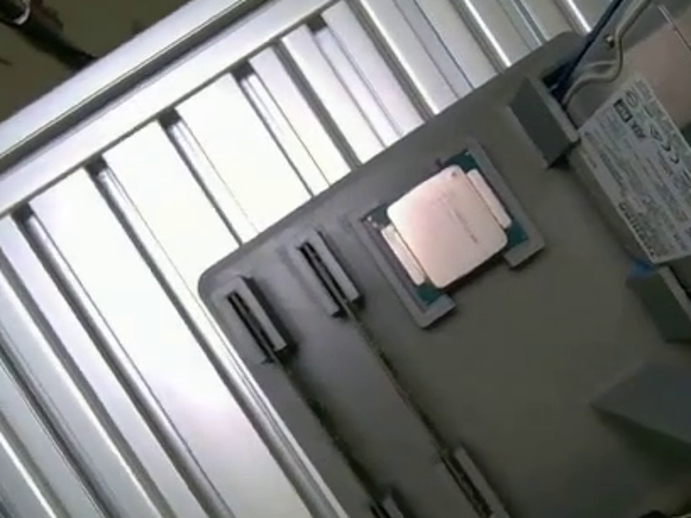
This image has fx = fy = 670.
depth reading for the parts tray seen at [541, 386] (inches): 11.3
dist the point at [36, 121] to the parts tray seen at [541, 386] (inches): 10.1
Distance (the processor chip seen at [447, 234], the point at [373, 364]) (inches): 2.6
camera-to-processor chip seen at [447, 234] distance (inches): 11.2
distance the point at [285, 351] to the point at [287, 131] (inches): 4.0
